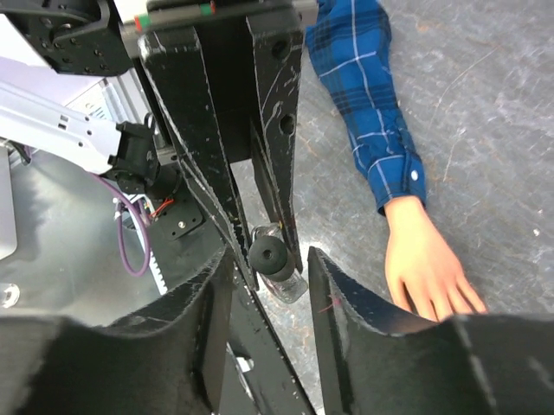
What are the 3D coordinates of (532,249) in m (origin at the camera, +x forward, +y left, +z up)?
(0.410, -0.315, -0.050)

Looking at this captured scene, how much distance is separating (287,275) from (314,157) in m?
0.39

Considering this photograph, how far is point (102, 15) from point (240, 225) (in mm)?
153

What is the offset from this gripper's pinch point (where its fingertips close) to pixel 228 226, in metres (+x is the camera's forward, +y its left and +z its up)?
(0.016, 0.021, 0.012)

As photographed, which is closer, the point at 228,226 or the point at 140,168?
the point at 228,226

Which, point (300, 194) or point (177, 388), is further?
point (300, 194)

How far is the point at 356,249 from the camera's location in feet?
1.53

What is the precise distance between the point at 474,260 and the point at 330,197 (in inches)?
8.03

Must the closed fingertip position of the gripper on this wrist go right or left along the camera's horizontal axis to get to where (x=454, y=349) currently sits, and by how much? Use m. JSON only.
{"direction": "right", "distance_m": 0.021}

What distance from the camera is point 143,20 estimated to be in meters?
0.12

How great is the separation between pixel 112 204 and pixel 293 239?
52.7 cm

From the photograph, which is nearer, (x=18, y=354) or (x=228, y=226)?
(x=18, y=354)

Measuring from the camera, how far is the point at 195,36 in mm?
122

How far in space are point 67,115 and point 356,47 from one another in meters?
0.40

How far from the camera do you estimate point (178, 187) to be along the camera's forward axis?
1.839 feet

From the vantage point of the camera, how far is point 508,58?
485 mm

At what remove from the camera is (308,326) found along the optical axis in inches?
17.95

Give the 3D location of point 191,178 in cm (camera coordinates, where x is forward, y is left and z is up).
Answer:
(19.5, 4.8, 1.7)

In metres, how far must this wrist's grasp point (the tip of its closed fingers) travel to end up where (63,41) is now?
0.19

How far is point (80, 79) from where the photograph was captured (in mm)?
690

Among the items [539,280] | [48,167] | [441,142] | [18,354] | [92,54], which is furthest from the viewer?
[48,167]

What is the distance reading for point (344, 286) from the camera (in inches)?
3.87

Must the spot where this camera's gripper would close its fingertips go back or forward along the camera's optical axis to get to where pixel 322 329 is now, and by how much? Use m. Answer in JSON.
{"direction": "back", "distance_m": 0.045}

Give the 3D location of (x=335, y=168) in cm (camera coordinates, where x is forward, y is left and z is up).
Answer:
(50.9, -9.0, 6.0)

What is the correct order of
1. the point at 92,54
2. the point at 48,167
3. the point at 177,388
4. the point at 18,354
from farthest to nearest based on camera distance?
1. the point at 48,167
2. the point at 92,54
3. the point at 177,388
4. the point at 18,354

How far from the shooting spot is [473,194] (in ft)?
1.46

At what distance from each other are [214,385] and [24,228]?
2.359 feet
